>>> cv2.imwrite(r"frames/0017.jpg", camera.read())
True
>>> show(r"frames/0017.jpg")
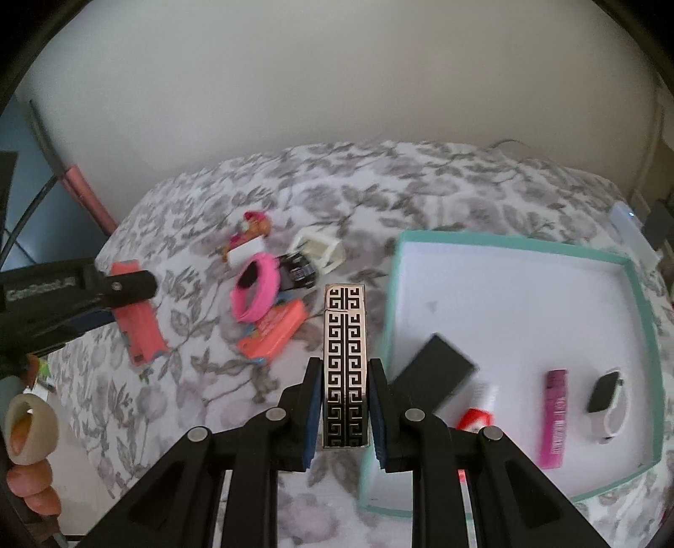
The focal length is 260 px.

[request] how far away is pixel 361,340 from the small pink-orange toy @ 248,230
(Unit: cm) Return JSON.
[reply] {"value_cm": 24}
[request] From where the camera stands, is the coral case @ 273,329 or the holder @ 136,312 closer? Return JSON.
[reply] {"value": "holder"}
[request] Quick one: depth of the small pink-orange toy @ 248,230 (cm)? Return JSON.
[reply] {"value_cm": 30}
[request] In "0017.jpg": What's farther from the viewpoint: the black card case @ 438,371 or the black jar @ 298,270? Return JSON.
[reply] {"value": "black jar"}
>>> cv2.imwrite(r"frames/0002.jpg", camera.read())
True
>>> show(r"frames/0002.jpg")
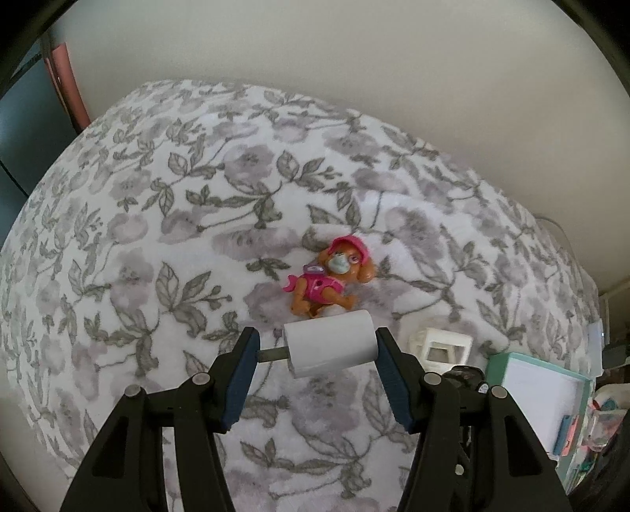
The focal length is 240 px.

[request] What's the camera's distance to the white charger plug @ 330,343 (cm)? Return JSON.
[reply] {"value_cm": 11}
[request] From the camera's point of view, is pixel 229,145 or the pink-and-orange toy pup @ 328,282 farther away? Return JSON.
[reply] {"value": "pixel 229,145"}
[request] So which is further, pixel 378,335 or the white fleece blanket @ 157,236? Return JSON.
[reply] {"value": "white fleece blanket @ 157,236"}
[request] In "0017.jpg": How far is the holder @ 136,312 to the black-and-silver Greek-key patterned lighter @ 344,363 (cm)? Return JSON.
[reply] {"value_cm": 13}
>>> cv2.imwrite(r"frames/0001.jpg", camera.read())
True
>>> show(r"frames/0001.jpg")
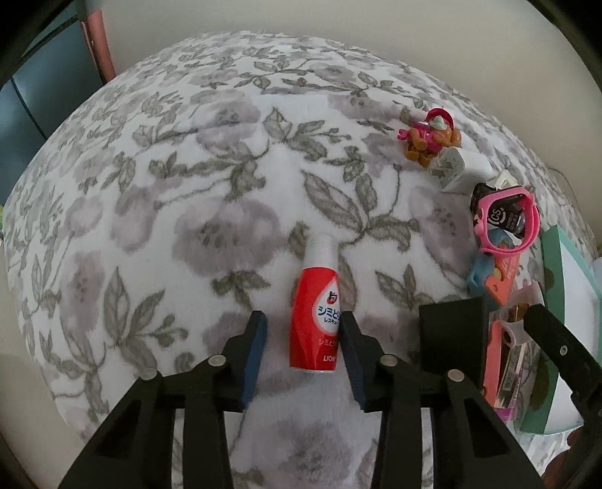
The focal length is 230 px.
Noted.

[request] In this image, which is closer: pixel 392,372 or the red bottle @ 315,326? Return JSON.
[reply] {"value": "pixel 392,372"}
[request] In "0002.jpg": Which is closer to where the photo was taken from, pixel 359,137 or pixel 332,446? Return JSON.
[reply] {"value": "pixel 332,446"}
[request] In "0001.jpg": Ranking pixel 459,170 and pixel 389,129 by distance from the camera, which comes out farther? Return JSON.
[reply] {"value": "pixel 389,129"}
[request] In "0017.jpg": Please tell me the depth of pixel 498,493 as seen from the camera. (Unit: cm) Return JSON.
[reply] {"value_cm": 4}
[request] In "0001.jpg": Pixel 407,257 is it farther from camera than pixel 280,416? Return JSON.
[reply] {"value": true}
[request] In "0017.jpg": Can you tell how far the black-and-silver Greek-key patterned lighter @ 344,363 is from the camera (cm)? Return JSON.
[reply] {"value_cm": 11}
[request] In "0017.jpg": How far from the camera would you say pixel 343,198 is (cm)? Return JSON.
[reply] {"value_cm": 33}
